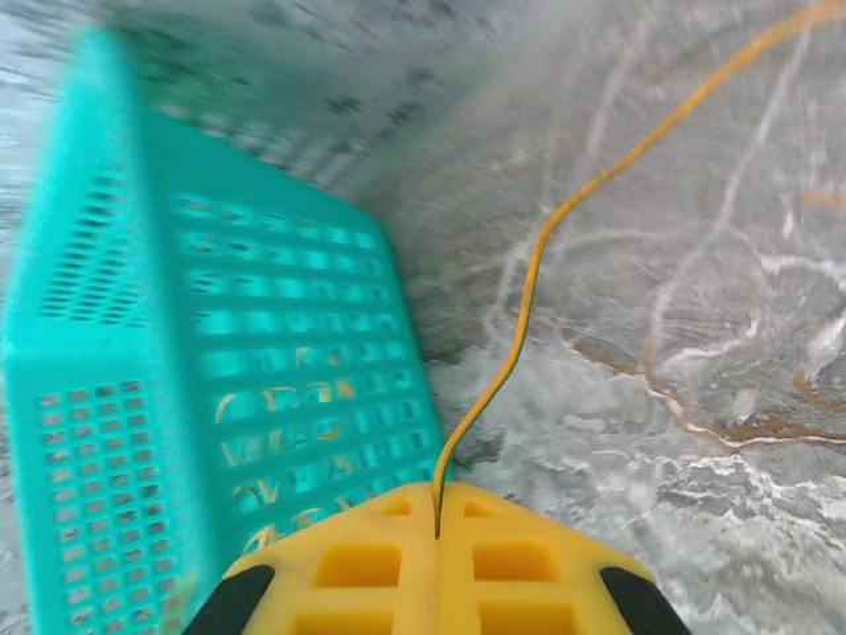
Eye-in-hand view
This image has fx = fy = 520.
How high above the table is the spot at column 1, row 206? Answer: 0.112 m
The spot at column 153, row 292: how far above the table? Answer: 0.105 m
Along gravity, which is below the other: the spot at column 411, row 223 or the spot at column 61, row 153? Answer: the spot at column 411, row 223
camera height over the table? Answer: 0.142 m
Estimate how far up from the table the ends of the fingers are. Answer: 0.077 m
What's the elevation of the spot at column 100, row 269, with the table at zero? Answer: 0.078 m
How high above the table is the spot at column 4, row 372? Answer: 0.106 m
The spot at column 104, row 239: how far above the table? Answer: 0.083 m
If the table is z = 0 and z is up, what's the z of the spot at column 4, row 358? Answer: 0.106 m
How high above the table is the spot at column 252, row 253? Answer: 0.075 m
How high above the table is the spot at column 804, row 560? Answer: 0.000 m
